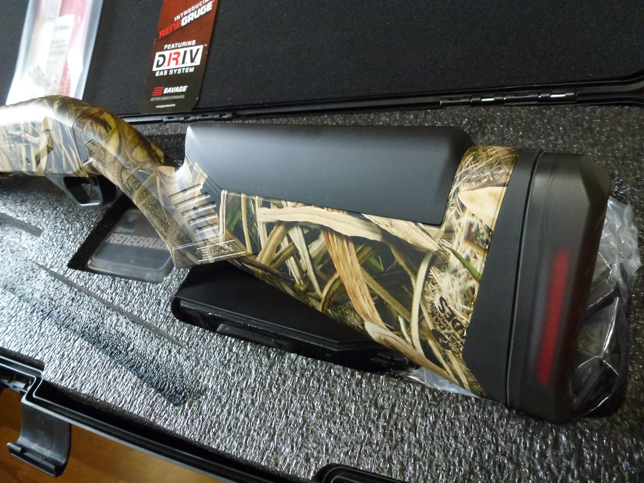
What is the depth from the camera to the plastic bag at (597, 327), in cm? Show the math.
Edge pixels: (424, 384), (629, 206)
Real size across the view ≈ 15.3 cm
Size in pixels = √((629 − 424)² + (384 − 206)²) = 271 px
Focal length ≈ 450 px
Distance = focal length × real size / size in pixels = 450 × 15.3 / 271 = 25.4 cm
